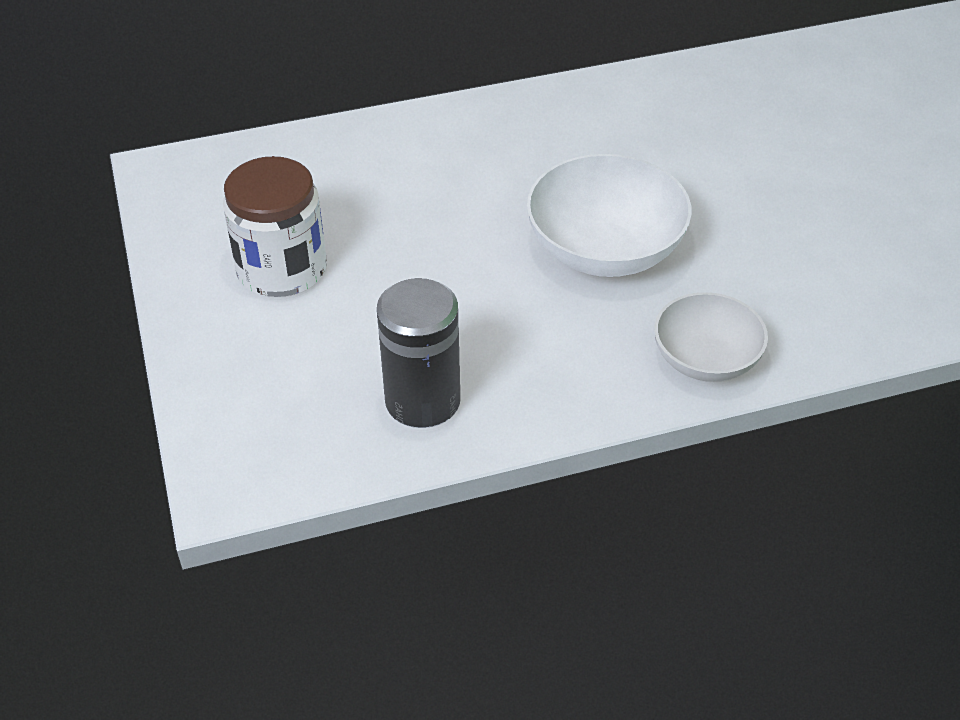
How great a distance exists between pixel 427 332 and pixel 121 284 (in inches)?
51.31

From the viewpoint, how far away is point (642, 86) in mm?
1453

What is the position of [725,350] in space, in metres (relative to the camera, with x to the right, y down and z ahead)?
(0.221, -0.009, 1.172)

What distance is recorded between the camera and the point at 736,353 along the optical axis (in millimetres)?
1169

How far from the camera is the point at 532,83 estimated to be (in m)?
1.458

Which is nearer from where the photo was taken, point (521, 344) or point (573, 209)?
point (521, 344)

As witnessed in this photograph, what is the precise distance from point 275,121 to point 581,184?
1338 mm

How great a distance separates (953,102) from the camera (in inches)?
56.26

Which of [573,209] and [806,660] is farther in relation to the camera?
[806,660]

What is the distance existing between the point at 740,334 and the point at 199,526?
1.655 ft

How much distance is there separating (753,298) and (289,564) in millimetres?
861

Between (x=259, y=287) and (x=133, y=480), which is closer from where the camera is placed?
(x=259, y=287)

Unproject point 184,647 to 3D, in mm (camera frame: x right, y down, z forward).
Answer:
(-392, 382, 1725)

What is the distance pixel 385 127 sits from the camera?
1405 mm

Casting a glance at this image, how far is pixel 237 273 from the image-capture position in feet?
4.032

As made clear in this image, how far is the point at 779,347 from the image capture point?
117.9 cm

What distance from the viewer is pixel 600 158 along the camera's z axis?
128.6cm
